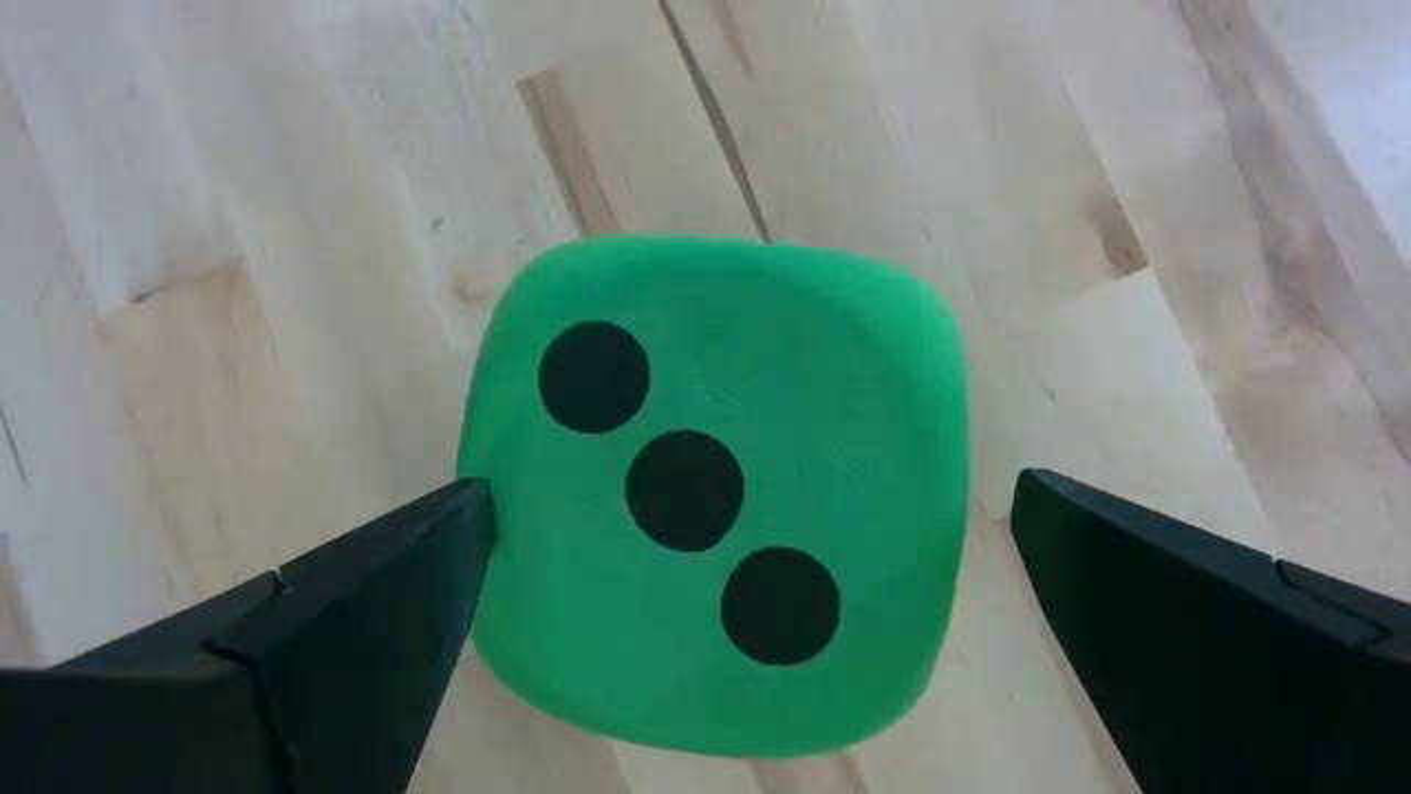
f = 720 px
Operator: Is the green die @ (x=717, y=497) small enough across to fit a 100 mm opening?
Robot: Yes
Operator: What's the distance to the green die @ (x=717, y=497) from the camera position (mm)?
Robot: 105 mm
